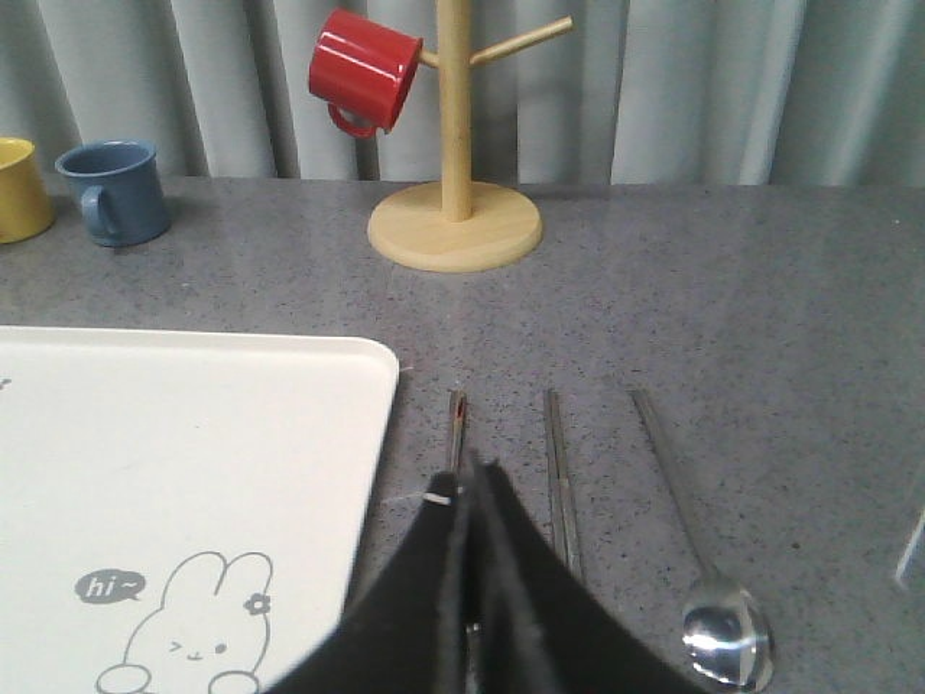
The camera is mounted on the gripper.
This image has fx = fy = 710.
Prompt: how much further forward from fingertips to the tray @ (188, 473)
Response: 9.2 inches

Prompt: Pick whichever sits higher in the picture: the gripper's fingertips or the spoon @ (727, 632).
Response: the gripper's fingertips

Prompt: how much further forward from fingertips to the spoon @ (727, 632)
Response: 5.7 inches

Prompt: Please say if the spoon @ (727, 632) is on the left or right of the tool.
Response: right

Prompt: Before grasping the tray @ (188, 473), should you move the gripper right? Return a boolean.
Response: false

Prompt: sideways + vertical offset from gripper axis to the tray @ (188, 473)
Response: left: 5.9 inches, down: 5.3 inches

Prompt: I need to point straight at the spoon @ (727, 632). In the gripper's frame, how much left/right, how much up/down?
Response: right: 4.3 inches, down: 6.1 inches

